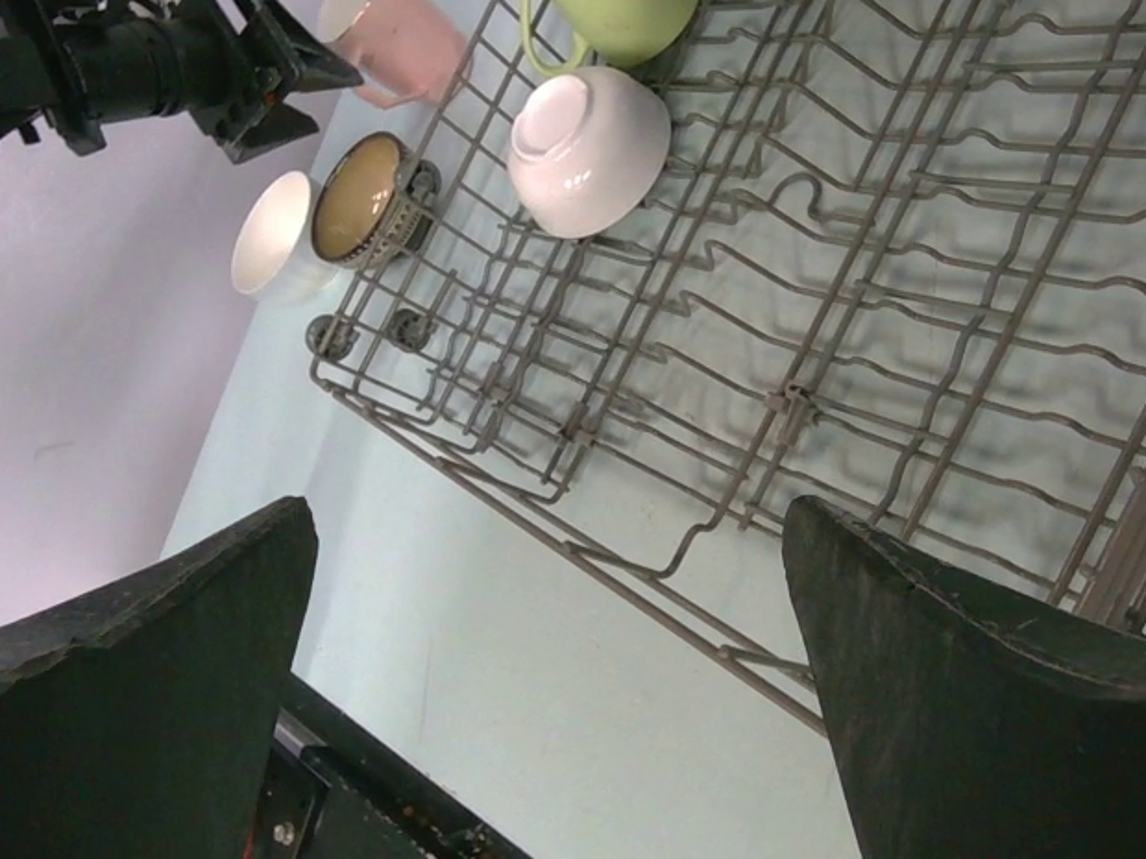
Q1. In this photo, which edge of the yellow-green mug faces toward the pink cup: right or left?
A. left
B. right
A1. A

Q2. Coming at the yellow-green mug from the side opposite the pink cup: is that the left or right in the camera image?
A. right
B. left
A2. A

